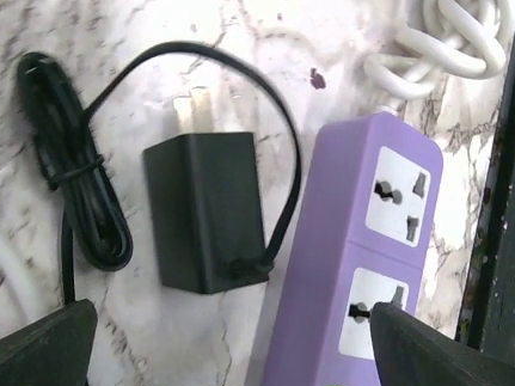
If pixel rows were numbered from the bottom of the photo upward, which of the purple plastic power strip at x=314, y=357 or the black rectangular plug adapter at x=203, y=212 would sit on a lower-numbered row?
the purple plastic power strip

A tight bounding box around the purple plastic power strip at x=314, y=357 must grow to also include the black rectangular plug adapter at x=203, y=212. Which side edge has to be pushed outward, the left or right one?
left

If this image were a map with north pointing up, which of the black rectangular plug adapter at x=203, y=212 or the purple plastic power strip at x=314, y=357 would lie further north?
the black rectangular plug adapter

